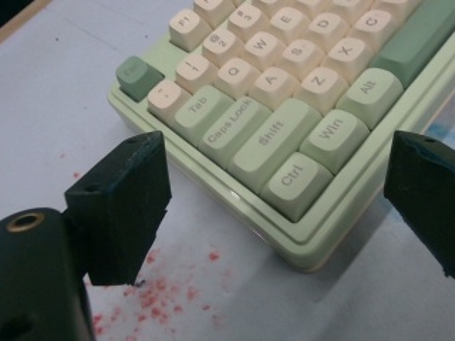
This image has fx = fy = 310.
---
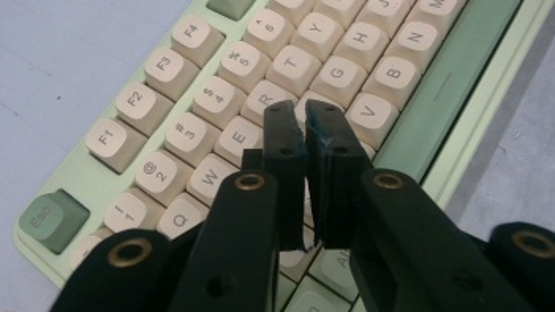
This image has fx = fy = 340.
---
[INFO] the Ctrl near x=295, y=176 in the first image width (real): 21 mm
